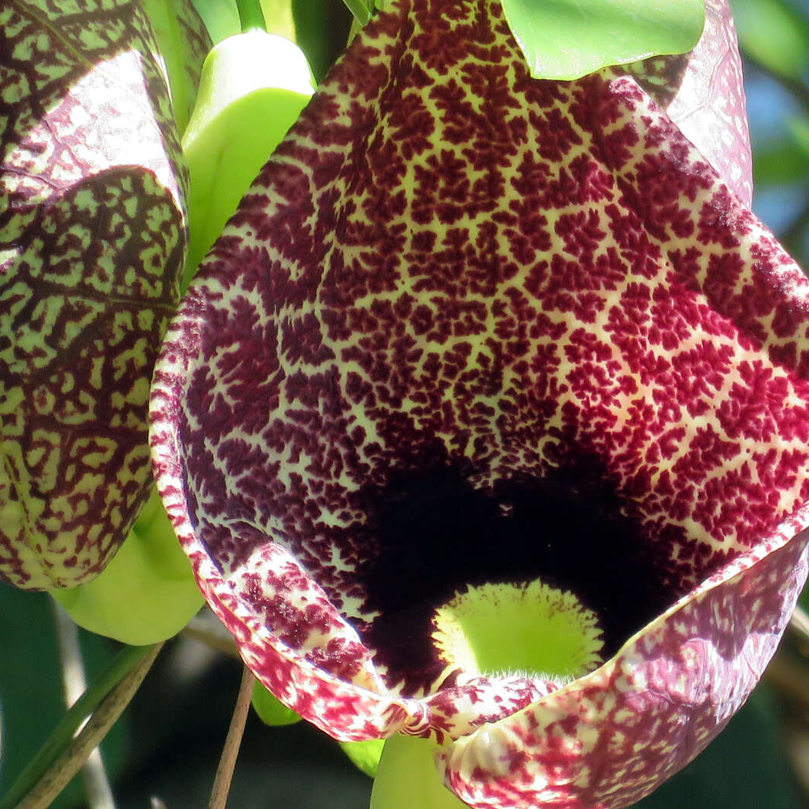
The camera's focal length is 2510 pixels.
### What is the true length of the yellow-green flower center at [517, 632], not its size in pixels (cm)?
about 1.7 centimeters

### Estimate the distance from the camera to the green curved flower tube at [238, 126]. Measure in cm.
about 24.8 centimeters

